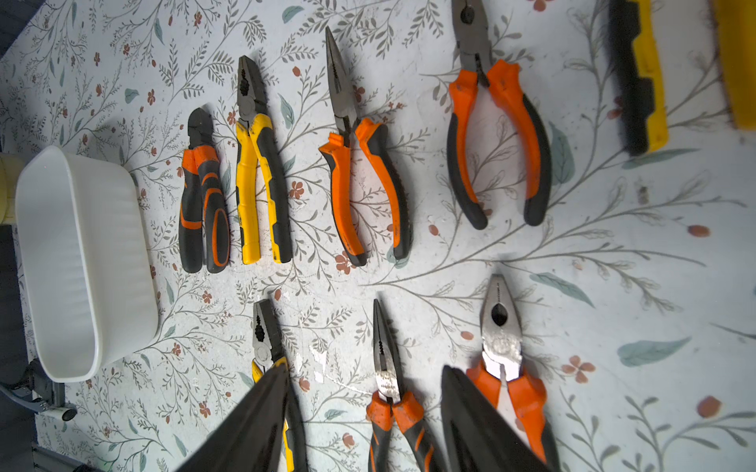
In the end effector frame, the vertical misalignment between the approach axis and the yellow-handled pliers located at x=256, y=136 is 0.053 m up.
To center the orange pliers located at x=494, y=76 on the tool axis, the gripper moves 0.073 m right and 0.094 m up.
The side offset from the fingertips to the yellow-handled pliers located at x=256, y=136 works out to 0.099 m left.
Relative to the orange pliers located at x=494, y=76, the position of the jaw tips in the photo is lower.
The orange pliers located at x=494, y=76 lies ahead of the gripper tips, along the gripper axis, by 0.113 m.
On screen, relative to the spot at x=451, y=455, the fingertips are higher.
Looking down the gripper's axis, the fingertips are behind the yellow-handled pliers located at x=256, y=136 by 0.180 m.
